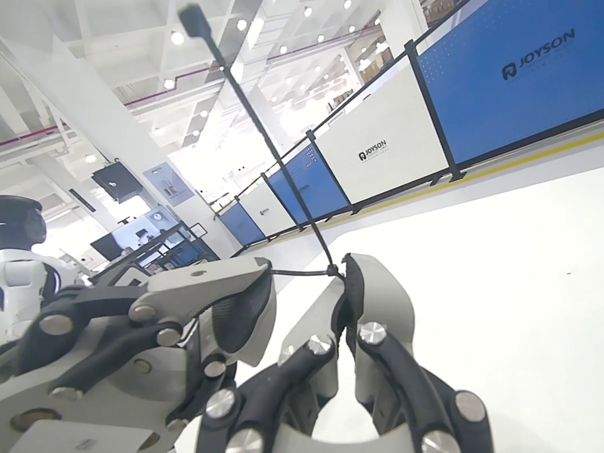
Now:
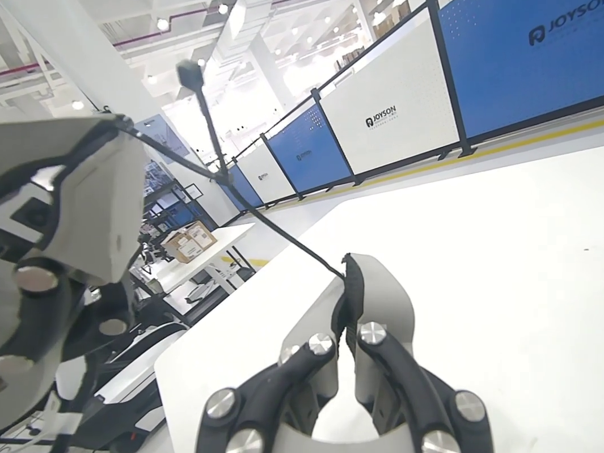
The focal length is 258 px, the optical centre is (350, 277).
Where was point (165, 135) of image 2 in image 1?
[171, 180]
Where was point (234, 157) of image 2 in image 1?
[236, 196]
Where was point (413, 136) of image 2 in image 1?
[405, 165]
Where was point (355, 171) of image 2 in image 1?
[352, 201]
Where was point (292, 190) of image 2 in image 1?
[292, 222]
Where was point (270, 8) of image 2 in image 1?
[266, 63]
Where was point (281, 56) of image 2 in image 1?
[277, 103]
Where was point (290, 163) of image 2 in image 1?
[289, 197]
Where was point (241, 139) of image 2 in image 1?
[242, 179]
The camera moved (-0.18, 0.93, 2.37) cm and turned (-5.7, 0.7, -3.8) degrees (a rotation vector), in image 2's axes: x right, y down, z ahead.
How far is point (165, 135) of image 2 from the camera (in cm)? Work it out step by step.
In image 1: (171, 180)
Lens distortion: small
Without the rotation = (171, 180) rotated by (5.7, -0.7, 3.8) degrees = (166, 136)
Parallax in x = 166 - 165 = 1 px, too small to triangulate
Depth ~ 426.3 cm
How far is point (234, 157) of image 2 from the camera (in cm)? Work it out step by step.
In image 1: (236, 196)
Lens distortion: small
Without the rotation = (236, 196) rotated by (5.7, -0.7, 3.8) degrees = (234, 158)
Parallax in y = 158 - 157 = 1 px, too small to triangulate
Depth ~ 430.4 cm
